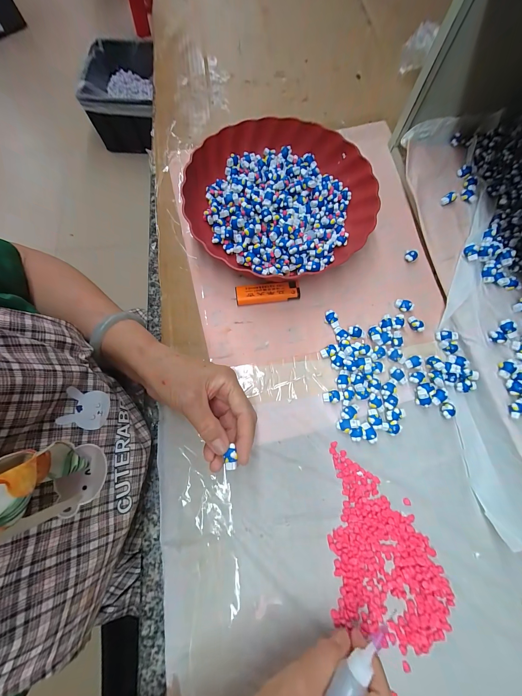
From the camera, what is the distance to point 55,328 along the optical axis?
0.220 meters

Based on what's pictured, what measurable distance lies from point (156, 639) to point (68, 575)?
5.62 inches

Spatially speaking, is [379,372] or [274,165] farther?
[274,165]

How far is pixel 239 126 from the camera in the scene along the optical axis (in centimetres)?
38.2

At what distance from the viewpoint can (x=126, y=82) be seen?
5.388ft

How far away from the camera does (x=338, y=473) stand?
0.913ft

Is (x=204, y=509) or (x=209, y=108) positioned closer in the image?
(x=204, y=509)

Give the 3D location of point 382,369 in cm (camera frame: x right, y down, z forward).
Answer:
(14.2, 2.5, 30.4)

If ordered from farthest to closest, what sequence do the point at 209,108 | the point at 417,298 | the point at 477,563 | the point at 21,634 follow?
the point at 209,108
the point at 417,298
the point at 477,563
the point at 21,634

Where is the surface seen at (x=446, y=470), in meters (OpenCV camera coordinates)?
(0.201, 0.133, 0.281)

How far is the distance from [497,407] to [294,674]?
312 millimetres

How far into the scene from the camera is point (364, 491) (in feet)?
0.893

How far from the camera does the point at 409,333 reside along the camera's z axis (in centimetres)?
32.8

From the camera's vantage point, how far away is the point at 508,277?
1.066 feet

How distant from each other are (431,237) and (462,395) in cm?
21.4

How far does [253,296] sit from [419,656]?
393mm

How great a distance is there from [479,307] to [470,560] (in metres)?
0.275

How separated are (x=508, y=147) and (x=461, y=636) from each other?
598 millimetres

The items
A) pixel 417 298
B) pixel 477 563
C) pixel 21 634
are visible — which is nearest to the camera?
pixel 21 634

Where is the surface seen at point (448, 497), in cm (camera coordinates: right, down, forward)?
(19.7, 15.8, 27.3)

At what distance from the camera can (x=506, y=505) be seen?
0.262 metres

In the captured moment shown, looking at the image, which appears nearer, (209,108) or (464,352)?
(464,352)

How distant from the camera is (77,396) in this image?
0.709ft
